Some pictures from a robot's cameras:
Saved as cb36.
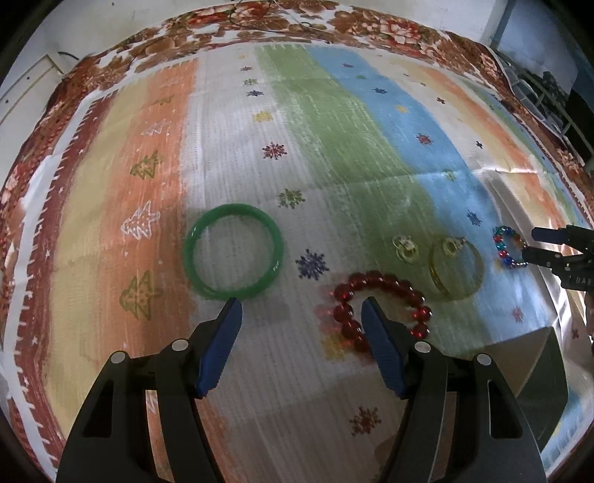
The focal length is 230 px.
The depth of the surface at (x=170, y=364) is 6.2 cm.
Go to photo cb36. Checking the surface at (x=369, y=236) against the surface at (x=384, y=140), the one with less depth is the surface at (x=369, y=236).
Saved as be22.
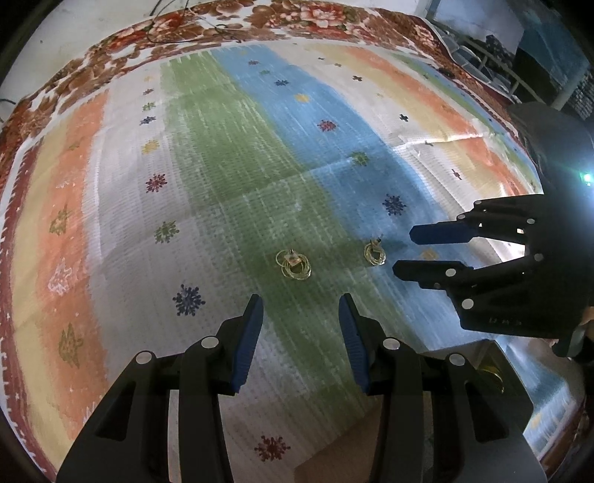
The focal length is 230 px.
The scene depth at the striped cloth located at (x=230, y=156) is 19.9 cm.
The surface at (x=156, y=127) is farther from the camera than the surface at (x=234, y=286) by 5.5 cm.
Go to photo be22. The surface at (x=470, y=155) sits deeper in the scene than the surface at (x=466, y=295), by 17.9 cm.
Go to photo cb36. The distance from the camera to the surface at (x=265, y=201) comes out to 18.0 cm.
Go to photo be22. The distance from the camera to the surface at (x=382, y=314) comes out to 15.9 cm.
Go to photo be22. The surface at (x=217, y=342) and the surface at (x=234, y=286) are 7.7 cm apart.
